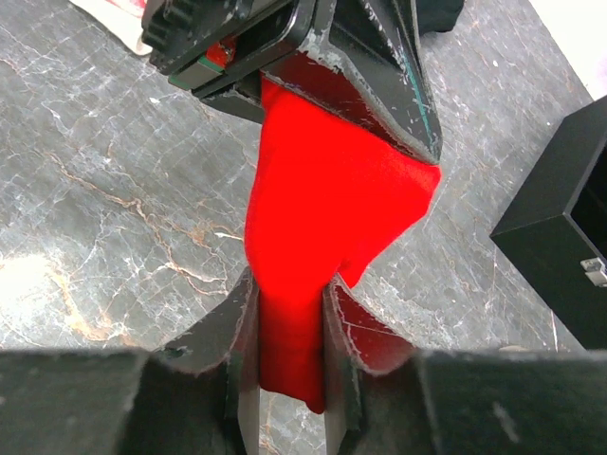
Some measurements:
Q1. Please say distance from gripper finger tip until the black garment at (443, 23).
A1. 15.2 in

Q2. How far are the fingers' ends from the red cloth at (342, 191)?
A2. 1.6 in

